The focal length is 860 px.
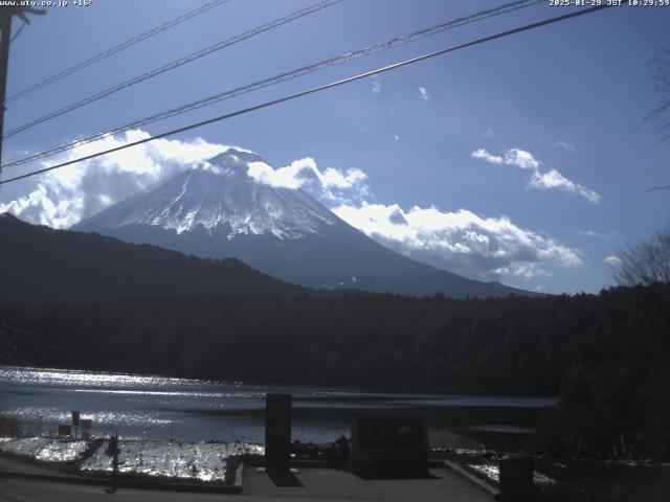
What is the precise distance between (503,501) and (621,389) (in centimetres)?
2329

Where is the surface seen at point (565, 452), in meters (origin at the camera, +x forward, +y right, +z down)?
(34.06, 9.13, 7.97)

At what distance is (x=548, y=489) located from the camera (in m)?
15.6

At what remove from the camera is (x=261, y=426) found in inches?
2014

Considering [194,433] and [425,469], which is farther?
[194,433]

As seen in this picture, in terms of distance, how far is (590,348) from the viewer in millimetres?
75000

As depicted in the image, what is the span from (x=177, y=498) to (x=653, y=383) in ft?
64.0

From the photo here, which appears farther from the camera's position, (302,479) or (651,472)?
(302,479)

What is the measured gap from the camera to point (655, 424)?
89.4 feet

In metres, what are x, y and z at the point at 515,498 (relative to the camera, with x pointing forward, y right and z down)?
(15.53, 3.26, 4.46)

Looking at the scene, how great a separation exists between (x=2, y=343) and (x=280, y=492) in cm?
963

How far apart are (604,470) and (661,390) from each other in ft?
38.8

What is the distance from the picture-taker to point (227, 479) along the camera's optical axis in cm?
1764

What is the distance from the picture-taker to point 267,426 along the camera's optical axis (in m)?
20.0

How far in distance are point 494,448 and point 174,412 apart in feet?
89.0

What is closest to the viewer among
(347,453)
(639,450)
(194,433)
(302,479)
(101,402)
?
(302,479)

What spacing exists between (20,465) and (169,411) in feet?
144

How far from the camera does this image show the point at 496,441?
153ft

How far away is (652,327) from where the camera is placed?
35.3 m

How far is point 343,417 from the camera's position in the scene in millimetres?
59000

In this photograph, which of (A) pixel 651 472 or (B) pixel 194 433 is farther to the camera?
(B) pixel 194 433

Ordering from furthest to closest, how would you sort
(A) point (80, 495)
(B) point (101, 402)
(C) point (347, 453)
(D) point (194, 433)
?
(B) point (101, 402) > (D) point (194, 433) > (C) point (347, 453) > (A) point (80, 495)

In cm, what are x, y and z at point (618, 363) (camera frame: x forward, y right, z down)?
(4962, 1631, 648)
